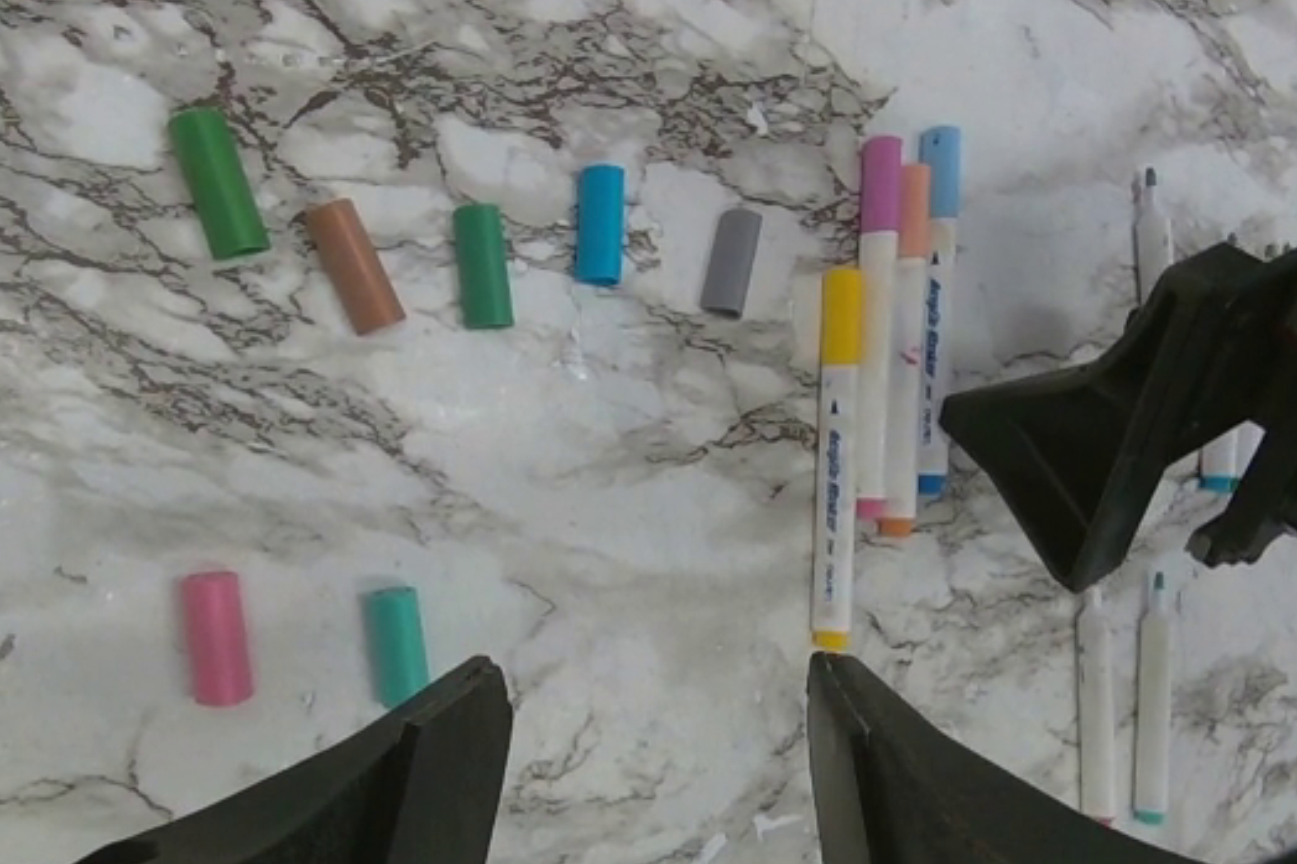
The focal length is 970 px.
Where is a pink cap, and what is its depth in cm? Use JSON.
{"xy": [211, 592], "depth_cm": 22.2}
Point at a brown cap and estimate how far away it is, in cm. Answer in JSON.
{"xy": [350, 258], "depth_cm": 22.8}
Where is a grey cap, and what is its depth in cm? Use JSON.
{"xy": [738, 226], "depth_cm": 28.5}
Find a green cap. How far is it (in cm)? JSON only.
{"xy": [476, 221], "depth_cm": 24.4}
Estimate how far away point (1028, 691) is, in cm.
38.5
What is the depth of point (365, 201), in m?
0.237
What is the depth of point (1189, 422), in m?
0.229
